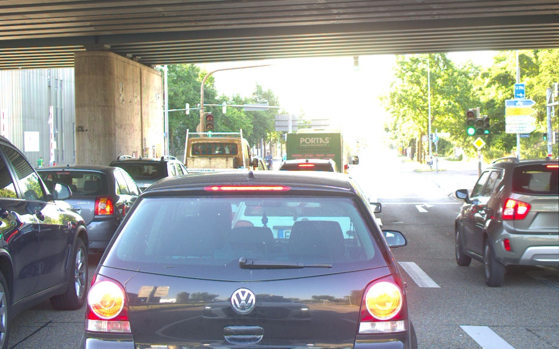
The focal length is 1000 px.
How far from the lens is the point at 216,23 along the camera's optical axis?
26.3 meters

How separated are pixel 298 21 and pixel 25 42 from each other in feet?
32.5

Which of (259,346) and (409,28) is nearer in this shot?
(259,346)

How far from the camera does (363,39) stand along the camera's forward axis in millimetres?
31005

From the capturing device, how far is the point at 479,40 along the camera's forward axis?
32.1 meters

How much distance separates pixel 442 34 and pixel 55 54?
12900mm

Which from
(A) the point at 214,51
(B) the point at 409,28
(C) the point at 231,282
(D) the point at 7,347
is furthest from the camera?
(A) the point at 214,51

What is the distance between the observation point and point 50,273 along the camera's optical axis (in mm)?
8546

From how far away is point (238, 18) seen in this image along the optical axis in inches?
1016

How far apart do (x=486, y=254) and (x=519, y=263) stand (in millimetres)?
1451

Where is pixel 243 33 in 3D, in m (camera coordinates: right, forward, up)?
(-1.03, 30.03, 4.13)

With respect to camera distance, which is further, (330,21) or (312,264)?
(330,21)

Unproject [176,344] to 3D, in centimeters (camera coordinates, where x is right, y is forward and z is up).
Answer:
(-44, 437, -76)

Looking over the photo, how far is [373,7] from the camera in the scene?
24.2m

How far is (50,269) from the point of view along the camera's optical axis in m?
8.64

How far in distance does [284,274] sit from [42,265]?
460 centimetres

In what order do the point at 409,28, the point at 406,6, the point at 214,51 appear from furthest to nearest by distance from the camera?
the point at 214,51, the point at 409,28, the point at 406,6

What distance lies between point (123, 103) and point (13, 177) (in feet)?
75.0

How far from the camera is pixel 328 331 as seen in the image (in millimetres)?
4315

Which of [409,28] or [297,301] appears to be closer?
[297,301]

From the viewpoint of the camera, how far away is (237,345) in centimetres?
433

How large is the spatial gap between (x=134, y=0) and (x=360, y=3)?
17.2 ft

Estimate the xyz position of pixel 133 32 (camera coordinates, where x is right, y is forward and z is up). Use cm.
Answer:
(-400, 2774, 383)
